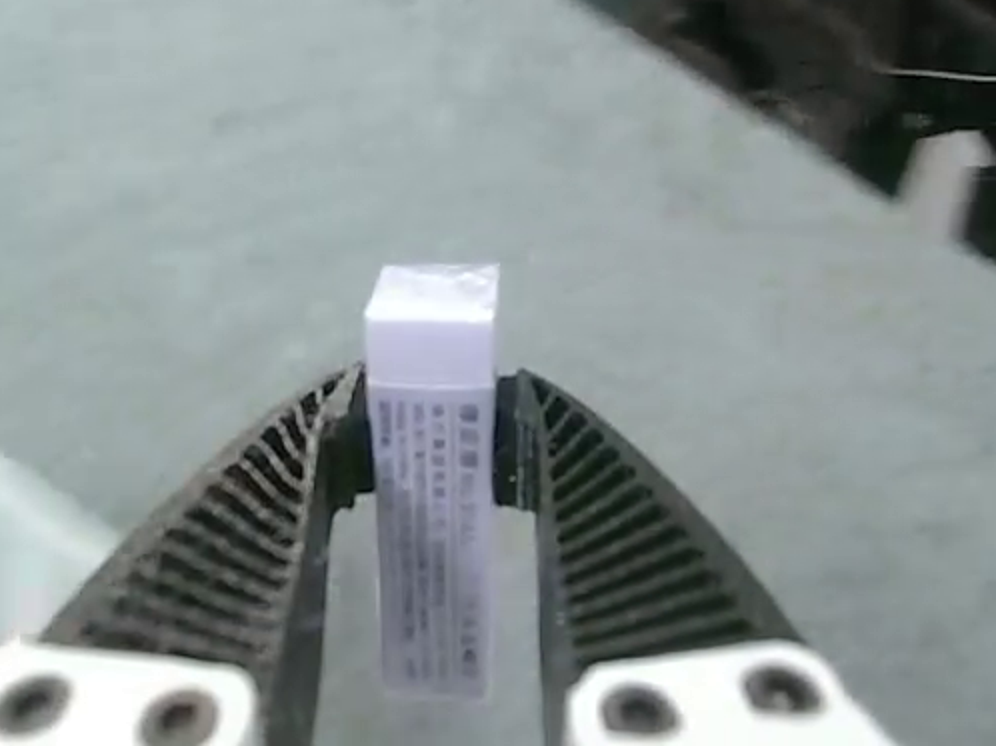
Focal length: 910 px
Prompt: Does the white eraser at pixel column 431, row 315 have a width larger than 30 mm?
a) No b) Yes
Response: a)

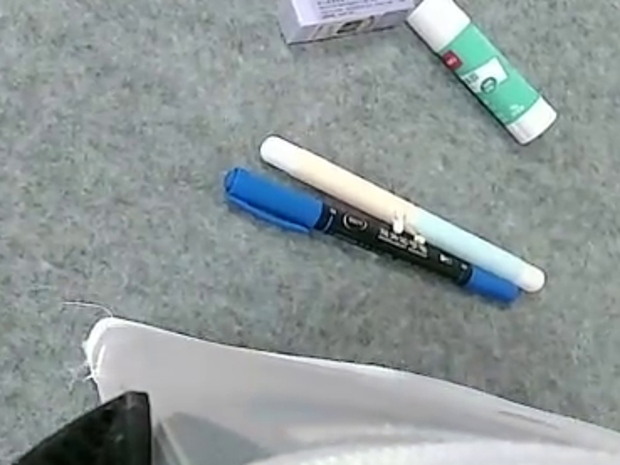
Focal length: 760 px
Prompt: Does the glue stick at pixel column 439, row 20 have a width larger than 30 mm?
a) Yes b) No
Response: b)

